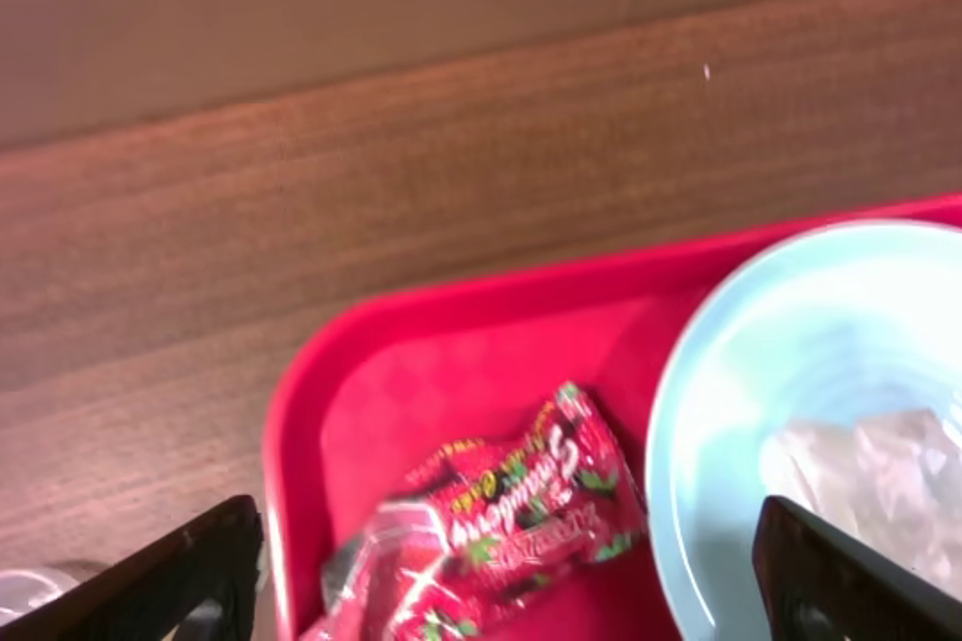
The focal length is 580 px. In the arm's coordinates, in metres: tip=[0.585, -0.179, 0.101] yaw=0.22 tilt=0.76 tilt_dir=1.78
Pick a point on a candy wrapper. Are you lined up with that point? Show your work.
Candy wrapper: pixel (485, 517)
Going straight down, the gripper lands at: (506, 515)
Error right in the image ≈ -0.006 m
Error up in the image ≈ -0.001 m
Image right, in the arm's axes = (cos(yaw), sin(yaw)) = (cos(0.22), sin(0.22)) = (0.976, 0.218)
Image up, in the arm's axes = (-sin(yaw), cos(yaw)) = (-0.218, 0.976)
Move = error right * image right + error up * image up = -0.006 * (0.976, 0.218) + (-0.001) * (-0.218, 0.976) = (-0.006, -0.002) m
New position = tip + move = (0.585, -0.179) + (-0.006, -0.002) = (0.579, -0.181) m
Distance to move = sqrt((-0.006)^2 + (-0.002)^2) = 0.006 m
Lined up (within 0.02 m)? 0.006 < 0.02, so yes
